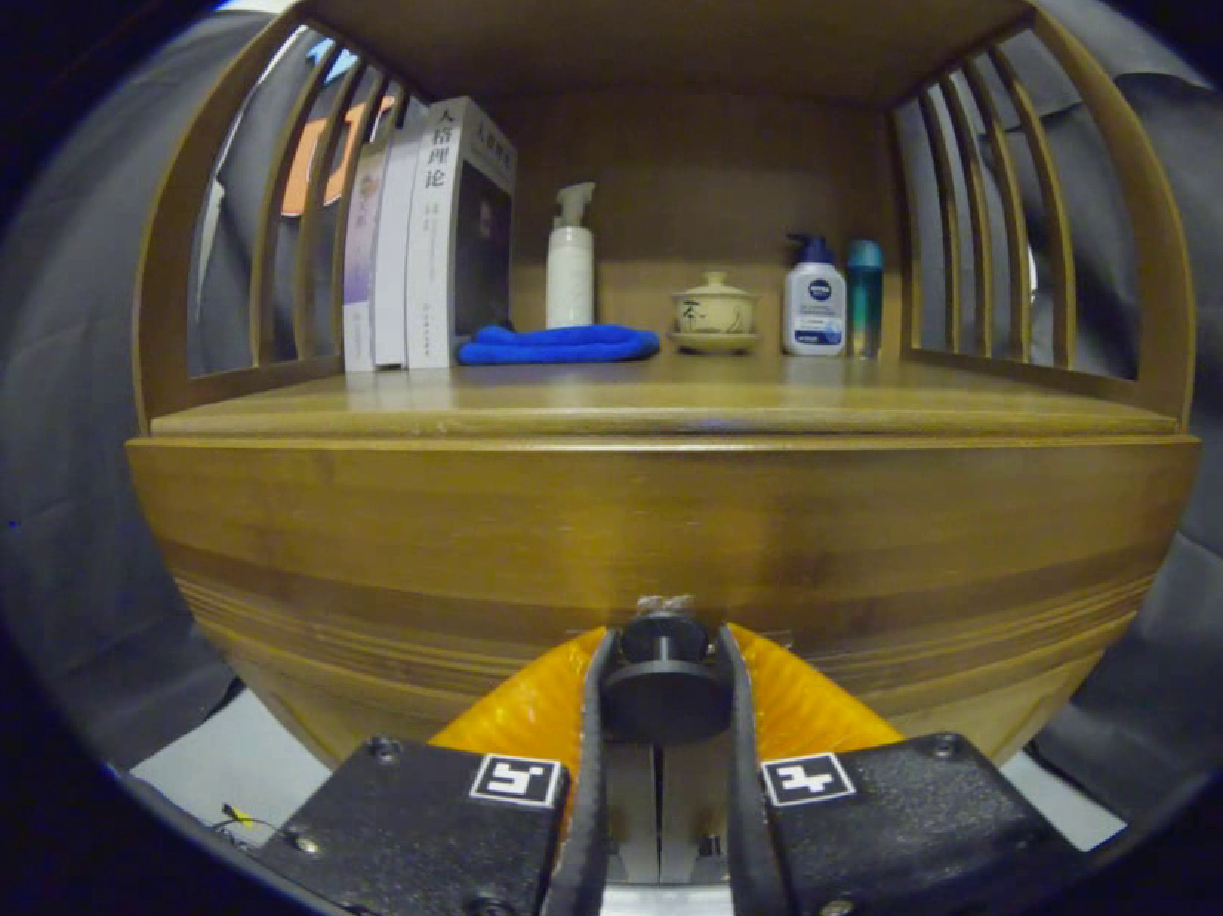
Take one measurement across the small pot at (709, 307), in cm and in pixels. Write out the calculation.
True span ~ 6.9 cm
Opposite edges: (675, 302), (755, 302)
Apparent span = 755 - 675 = 80 px
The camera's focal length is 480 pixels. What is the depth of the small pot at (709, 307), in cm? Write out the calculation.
Depth = focal length * true span / apparent span = 480 * 6.9 / 80 = 41.4 cm
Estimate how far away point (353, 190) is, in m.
0.266
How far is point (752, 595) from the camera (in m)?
0.140
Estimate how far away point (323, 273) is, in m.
0.274
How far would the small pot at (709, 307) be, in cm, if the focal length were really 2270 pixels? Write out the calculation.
Depth = focal length * true span / apparent span = 2270 * 6.9 / 80 = 195.8 cm
